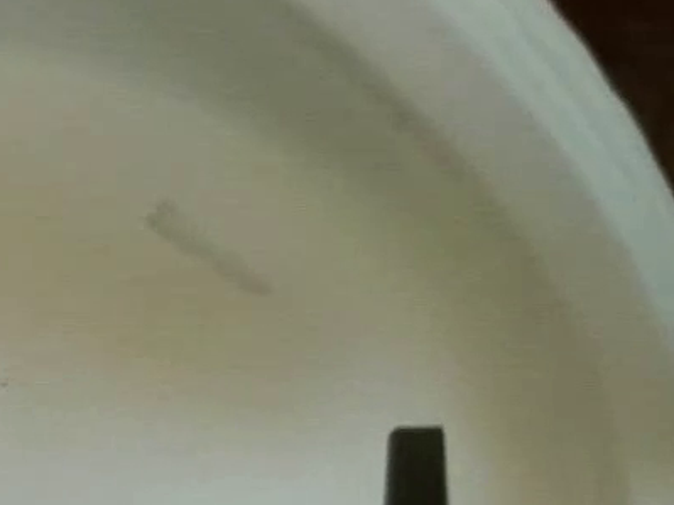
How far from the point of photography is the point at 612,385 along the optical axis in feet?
0.480

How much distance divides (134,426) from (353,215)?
0.053 meters

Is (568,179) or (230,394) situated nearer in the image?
(568,179)

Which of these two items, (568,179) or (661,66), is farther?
(661,66)

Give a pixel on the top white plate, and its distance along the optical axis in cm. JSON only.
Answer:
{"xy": [9, 439], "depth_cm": 19.4}

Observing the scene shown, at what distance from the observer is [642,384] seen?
0.146m

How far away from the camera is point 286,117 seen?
156 millimetres

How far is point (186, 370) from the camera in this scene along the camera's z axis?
7.20 inches

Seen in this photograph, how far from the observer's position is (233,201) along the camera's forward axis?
16.8cm

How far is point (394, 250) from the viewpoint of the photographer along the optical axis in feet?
0.534

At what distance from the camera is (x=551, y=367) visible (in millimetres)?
154

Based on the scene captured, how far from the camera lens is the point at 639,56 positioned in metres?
0.169

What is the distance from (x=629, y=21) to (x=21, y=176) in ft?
0.277

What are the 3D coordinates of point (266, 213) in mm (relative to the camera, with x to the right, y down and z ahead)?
(-9, -5, 168)

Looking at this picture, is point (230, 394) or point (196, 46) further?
point (230, 394)

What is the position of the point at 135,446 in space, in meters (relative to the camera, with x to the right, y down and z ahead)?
(-0.031, 0.030, 0.191)

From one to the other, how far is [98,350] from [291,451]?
1.26 inches

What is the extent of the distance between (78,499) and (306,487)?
3.7 cm
